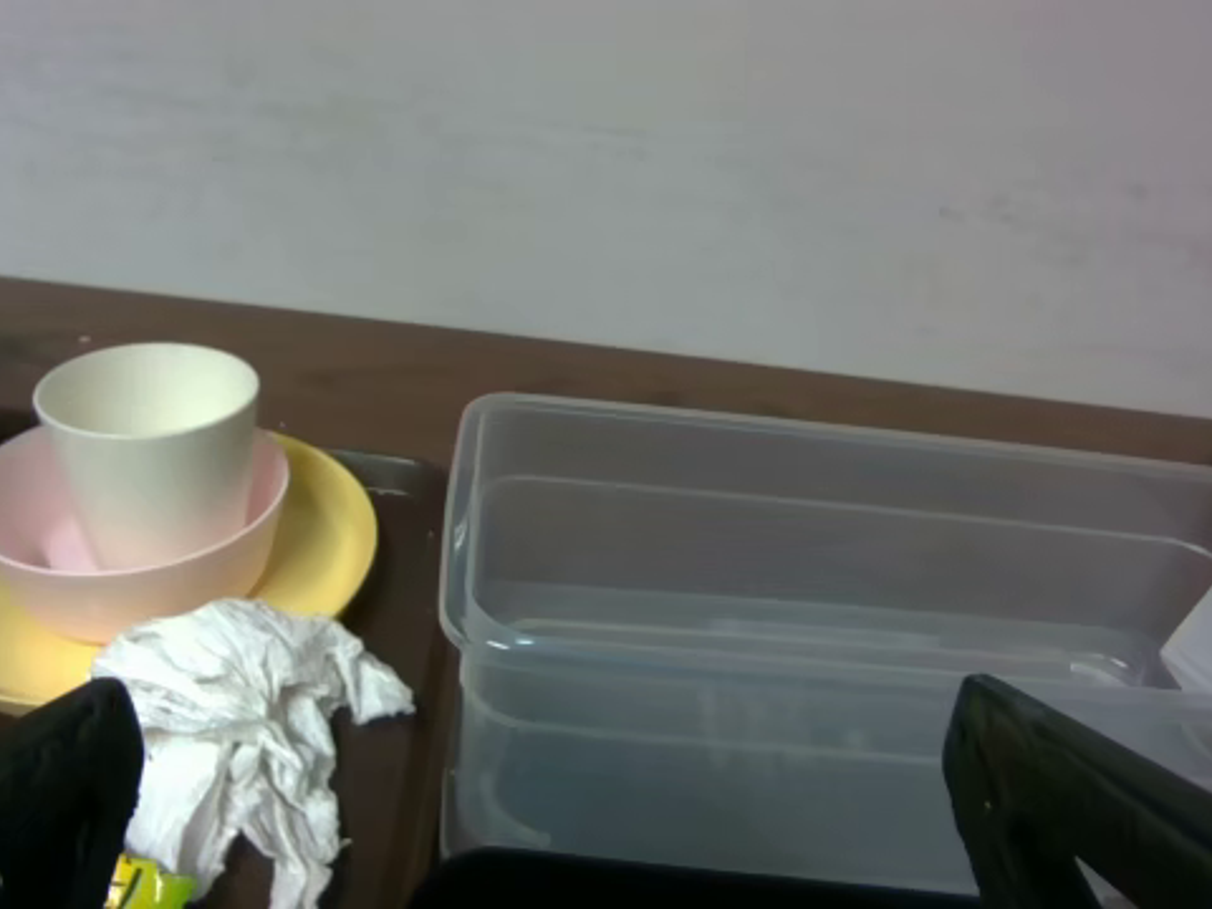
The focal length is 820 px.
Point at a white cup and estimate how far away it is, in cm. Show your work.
Pixel: (145, 405)
Edge pixels: (68, 481), (254, 409)
Span in the image = sqrt((254 - 68)^2 + (481 - 409)^2) = 199 px
True span ≈ 7.0 cm
Depth = focal length * true span / span in the image = 820 * 7.0 / 199 = 28.8 cm
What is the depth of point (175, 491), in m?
0.285
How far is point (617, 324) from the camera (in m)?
0.611
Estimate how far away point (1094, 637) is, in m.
0.362
